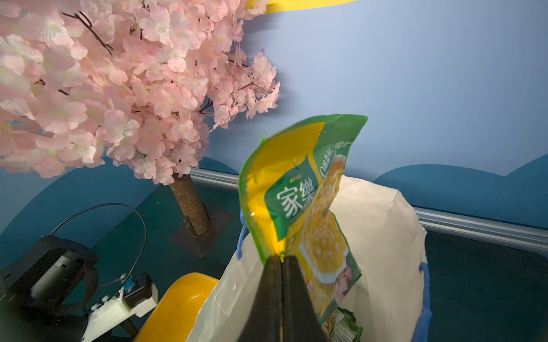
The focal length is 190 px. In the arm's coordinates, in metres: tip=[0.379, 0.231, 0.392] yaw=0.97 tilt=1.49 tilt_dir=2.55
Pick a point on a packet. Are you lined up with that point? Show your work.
Packet: at (286, 179)
Where the gripper would land, going straight down: (274, 273)
Gap right in the image: about 0.010 m
Gap up in the image: about 0.019 m
Image right, in the arm's axes = (cos(yaw), sin(yaw)) = (cos(0.97), sin(0.97)) = (0.565, 0.825)
Image up, in the arm's axes = (-sin(yaw), cos(yaw)) = (-0.825, 0.565)
Move = gap right * image right + gap up * image up = 0.010 * (0.565, 0.825) + 0.019 * (-0.825, 0.565) = (-0.010, 0.019) m
New position = tip + move = (0.379, 0.231) + (-0.010, 0.019) = (0.369, 0.250) m
Distance to move = sqrt((-0.010)^2 + 0.019^2) = 0.021 m
Lined up (within 0.02 m)? 0.021 >= 0.02, so no
